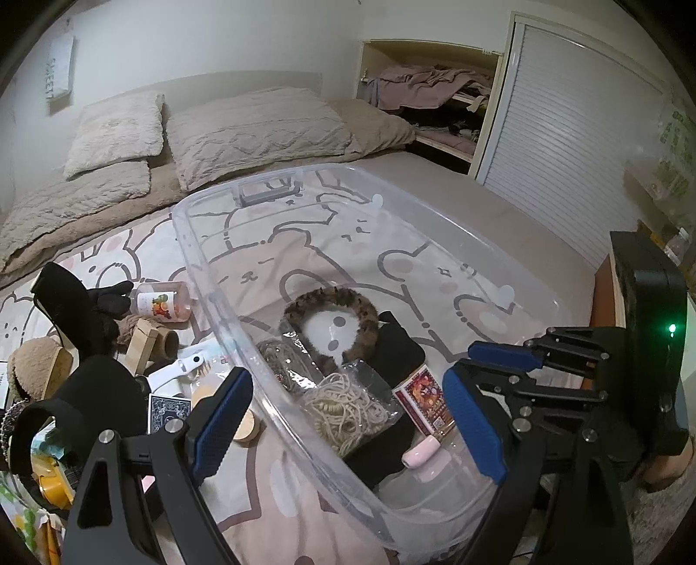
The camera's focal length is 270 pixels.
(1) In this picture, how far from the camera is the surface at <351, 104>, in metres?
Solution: 1.089 m
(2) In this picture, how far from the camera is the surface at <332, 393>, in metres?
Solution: 0.280 m
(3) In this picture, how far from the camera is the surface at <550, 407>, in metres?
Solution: 0.108 m
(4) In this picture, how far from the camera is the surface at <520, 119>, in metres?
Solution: 0.675 m
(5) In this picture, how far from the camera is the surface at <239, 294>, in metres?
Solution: 0.441 m
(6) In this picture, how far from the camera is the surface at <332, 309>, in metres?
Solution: 0.433 m
